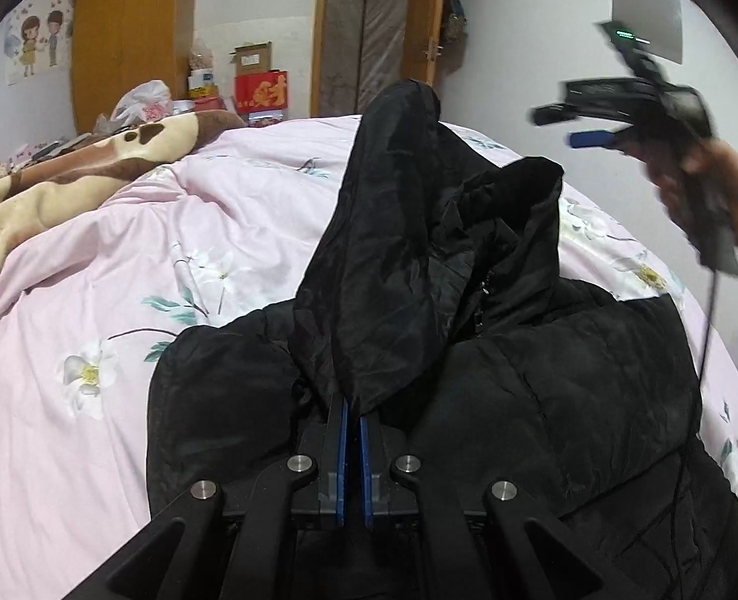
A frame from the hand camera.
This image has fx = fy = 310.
### At what distance from the camera does the point at (224, 252) appear in cm? Reply in plain English.
Its depth is about 33.5 cm.

### At what distance from the camera does the point at (566, 131) appear in cm? Reply in plain English.
Roughly 113.8 cm.

### Checking: how far is the point at (285, 71) from my camera right now in cm? Reply in plain English.
It's 182.7 cm away.

### How far is the point at (426, 493) from me, looking through this camera in cm? Reply in plain English.
The depth is 6.2 cm.

### depth from camera for the point at (252, 422)
[cm] Reply in plain English.
Around 14.0 cm.

### Is the point at (118, 316) nearer the camera than the point at (481, 94) is?
yep

